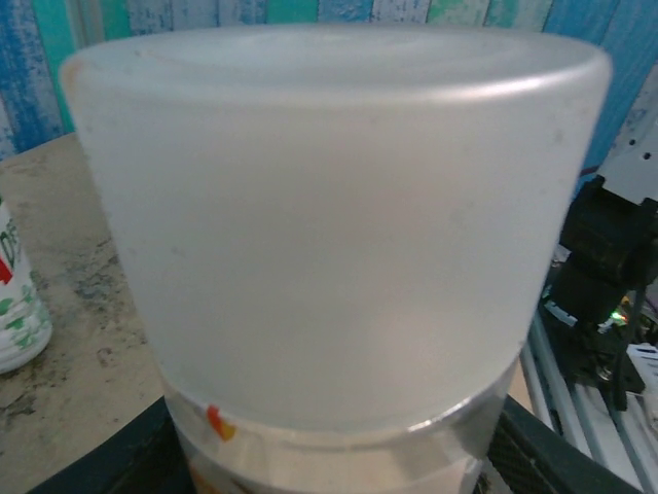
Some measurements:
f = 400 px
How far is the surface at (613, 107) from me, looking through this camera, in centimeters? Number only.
59.6
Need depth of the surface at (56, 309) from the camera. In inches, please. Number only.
14.1
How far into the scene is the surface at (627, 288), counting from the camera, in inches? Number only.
14.4
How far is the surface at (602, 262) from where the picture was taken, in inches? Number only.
14.0
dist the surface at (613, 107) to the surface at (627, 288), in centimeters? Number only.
37.0
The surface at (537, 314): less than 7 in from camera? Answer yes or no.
No.
